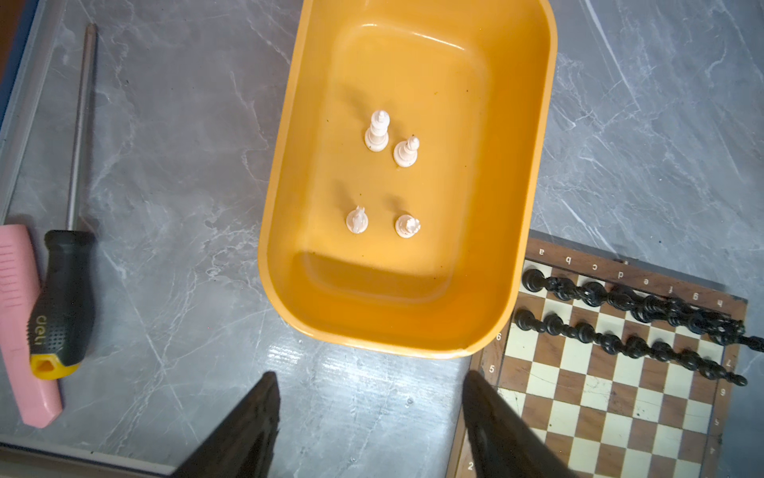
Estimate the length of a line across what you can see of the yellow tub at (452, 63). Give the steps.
True size ≈ 16.4 cm
Opposite edges: (276, 145), (534, 187)
Apparent size = √((534 - 276)² + (187 - 145)²) = 261 px
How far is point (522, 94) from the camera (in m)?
0.192
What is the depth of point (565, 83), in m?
0.247
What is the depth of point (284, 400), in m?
0.223
